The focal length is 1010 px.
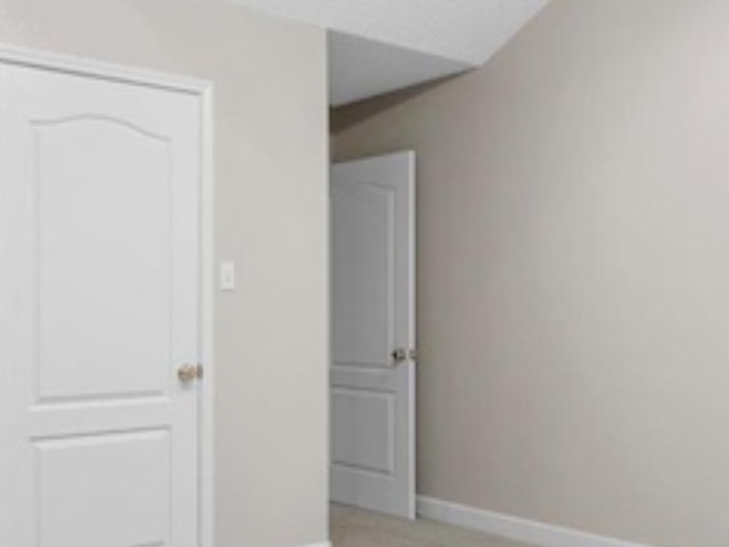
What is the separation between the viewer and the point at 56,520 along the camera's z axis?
361 cm

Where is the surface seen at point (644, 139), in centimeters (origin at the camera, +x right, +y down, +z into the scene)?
(121, -58, 443)

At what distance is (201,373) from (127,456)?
1.44 feet

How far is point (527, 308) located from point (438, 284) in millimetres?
626

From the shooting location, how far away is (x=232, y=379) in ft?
13.5

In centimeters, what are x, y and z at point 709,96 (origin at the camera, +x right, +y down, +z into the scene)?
(140, -72, 418)

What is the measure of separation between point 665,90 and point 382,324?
6.64 ft

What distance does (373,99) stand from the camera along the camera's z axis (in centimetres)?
580

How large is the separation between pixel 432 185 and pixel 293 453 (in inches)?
69.9

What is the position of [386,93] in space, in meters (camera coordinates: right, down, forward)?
(0.12, -1.01, 5.70)

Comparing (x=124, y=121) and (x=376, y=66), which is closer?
(x=124, y=121)

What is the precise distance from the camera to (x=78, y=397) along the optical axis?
368 centimetres

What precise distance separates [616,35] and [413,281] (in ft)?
5.49

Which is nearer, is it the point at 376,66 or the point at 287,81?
the point at 287,81

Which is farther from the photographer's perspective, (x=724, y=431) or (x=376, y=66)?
(x=376, y=66)

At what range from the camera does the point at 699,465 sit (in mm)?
4183

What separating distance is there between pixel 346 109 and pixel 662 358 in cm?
256

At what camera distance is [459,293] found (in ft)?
17.2

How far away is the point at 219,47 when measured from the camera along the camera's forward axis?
13.4 feet

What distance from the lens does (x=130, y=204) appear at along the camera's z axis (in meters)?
3.83

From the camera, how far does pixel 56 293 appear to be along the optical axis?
11.9 ft
